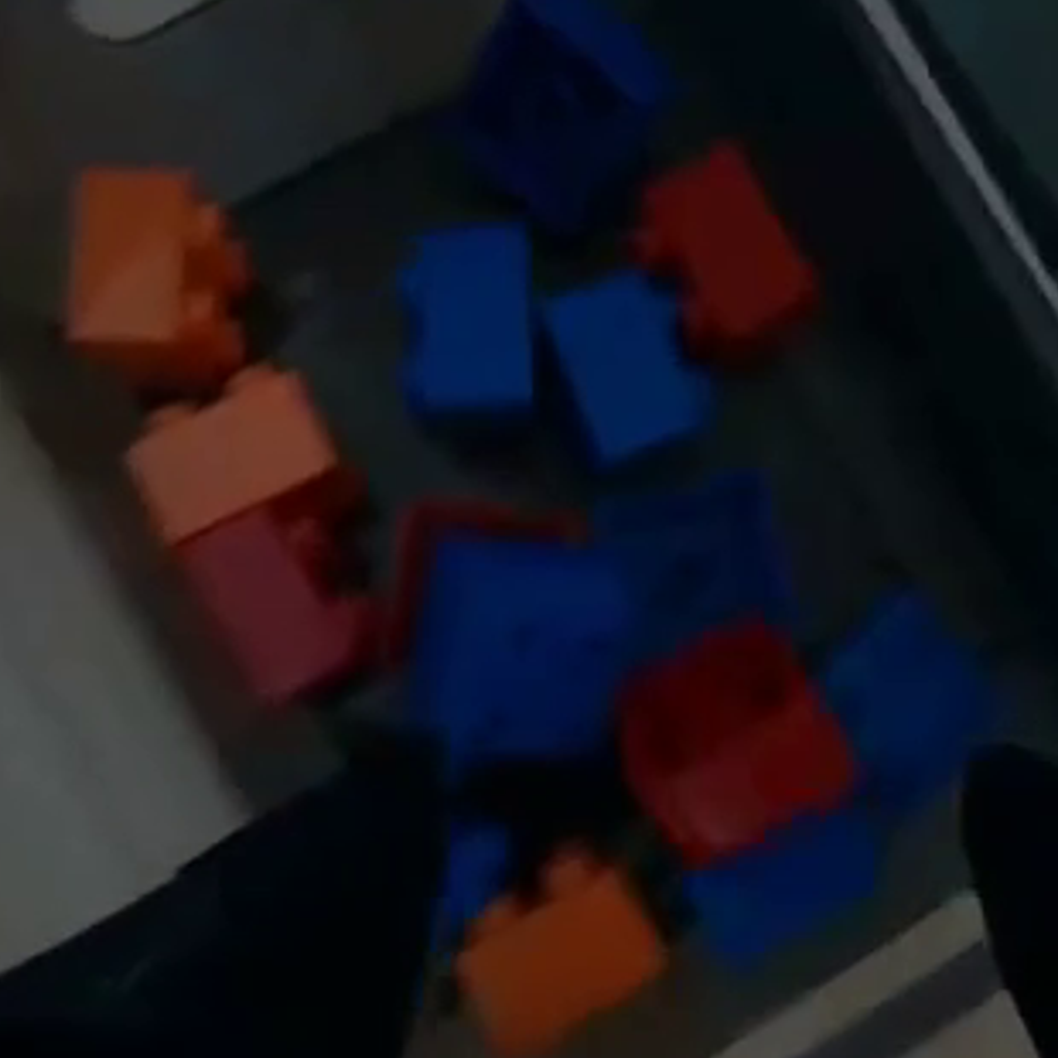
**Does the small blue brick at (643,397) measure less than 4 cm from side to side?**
yep

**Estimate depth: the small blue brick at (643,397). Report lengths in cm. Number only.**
19.8

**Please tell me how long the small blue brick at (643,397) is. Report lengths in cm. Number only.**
3.2

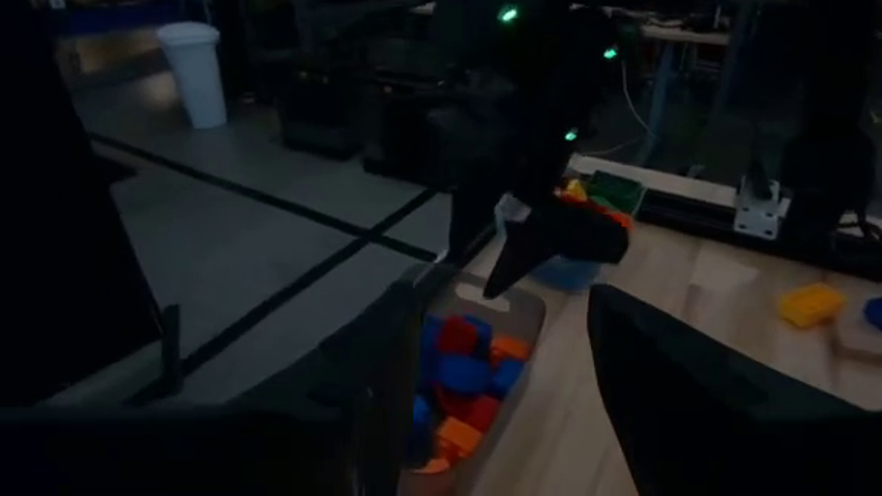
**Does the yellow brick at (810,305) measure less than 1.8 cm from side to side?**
nope

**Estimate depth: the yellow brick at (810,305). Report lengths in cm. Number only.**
52.5

